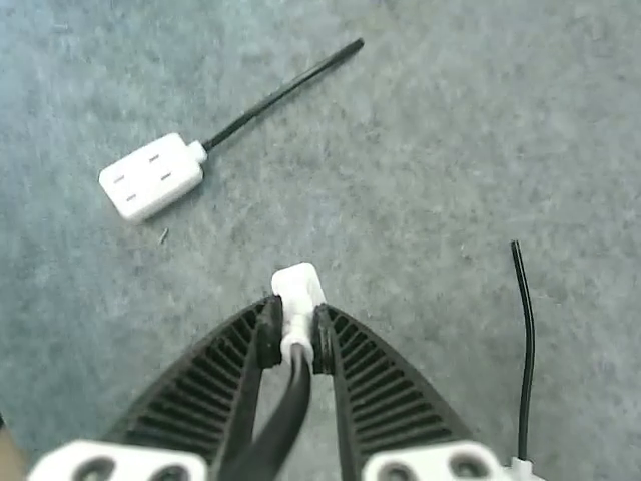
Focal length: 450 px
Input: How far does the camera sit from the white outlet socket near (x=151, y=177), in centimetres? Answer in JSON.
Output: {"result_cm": 25.2}
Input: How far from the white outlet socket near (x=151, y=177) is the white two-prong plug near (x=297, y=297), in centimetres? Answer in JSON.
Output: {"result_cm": 14.7}
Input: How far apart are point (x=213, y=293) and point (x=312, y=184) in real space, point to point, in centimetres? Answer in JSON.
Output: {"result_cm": 9.0}
